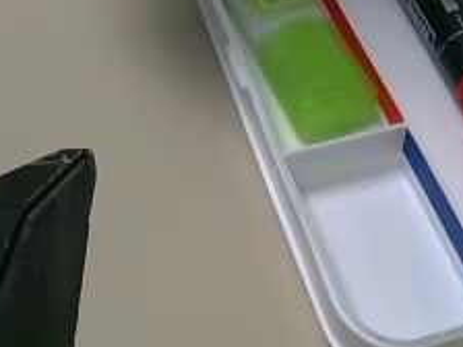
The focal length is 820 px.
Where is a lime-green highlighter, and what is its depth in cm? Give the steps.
Position in the image: (317, 81)
Edge pixels: (248, 42), (317, 0)
Span in the image = √((317 − 248)² + (42 − 0)²) = 81 px
True span ≈ 2.5 cm
Depth = focal length × true span ÷ span in the image = 820 × 2.5 ÷ 81 = 25.3 cm
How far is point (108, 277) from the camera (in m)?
0.20
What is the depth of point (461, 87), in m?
0.23
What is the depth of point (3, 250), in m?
0.09
